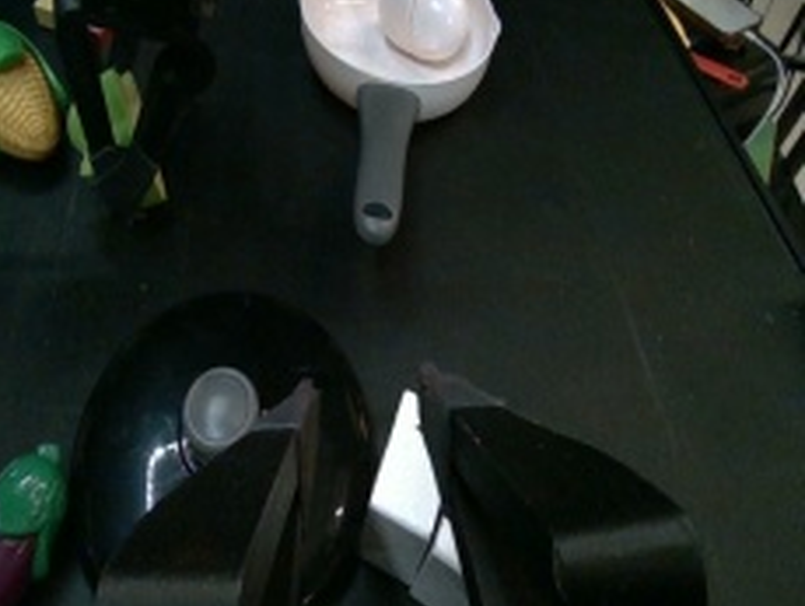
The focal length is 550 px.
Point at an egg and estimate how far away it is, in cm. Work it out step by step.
Position in the image: (397, 19)
Endpoints: (383, 17), (467, 17)
Size in the image = 467 - 383 = 84 px
Real size ~ 5.0 cm
Depth = focal length * real size / size in the image = 550 * 5.0 / 84 = 32.7 cm
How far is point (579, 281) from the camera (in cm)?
28.7
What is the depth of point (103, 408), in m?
0.22
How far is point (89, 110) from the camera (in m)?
0.23
